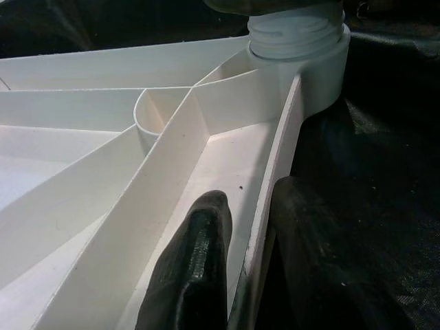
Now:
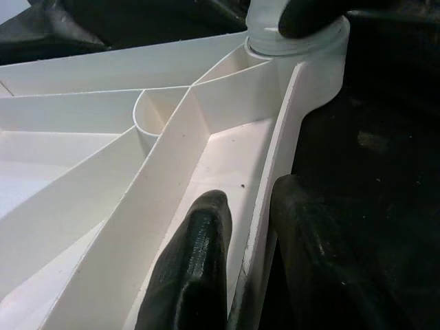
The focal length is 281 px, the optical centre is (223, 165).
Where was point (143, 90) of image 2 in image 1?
[144, 89]
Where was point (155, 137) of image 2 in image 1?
[156, 136]
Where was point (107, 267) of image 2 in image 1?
[103, 264]
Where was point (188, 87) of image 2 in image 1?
[190, 88]
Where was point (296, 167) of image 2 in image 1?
[295, 168]
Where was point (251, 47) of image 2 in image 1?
[253, 51]
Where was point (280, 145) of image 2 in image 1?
[280, 146]
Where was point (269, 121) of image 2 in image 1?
[269, 124]
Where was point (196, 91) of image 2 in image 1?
[197, 92]
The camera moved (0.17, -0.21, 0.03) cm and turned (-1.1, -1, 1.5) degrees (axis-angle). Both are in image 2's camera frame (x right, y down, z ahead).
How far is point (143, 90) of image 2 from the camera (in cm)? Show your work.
Match in image 1: (144, 89)
Lens distortion: small
Without the rotation = (144, 89) rotated by (1.1, 1, -1.5) degrees = (147, 86)
Parallax in x = 147 - 143 = 4 px, too small to triangulate
Depth ≈ 17.6 cm
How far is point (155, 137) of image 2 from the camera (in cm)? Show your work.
Match in image 1: (156, 136)
Lens distortion: small
Without the rotation = (156, 136) rotated by (1.1, 1, -1.5) degrees = (160, 132)
Parallax in x = 160 - 155 = 5 px, too small to triangulate
Depth ≈ 15.5 cm
